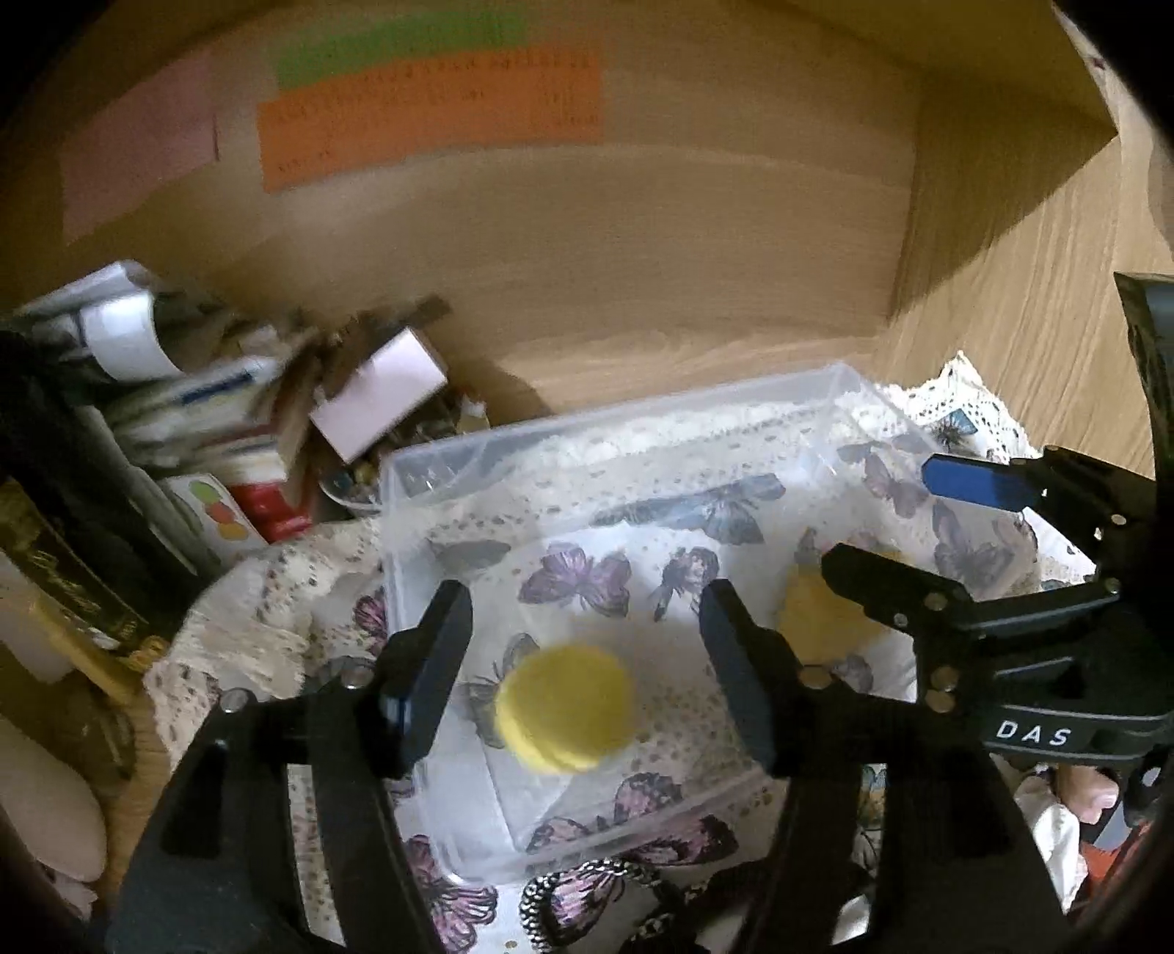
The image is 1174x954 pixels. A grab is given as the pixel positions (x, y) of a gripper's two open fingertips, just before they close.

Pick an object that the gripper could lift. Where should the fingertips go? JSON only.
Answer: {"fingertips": [[561, 821], [580, 634]]}

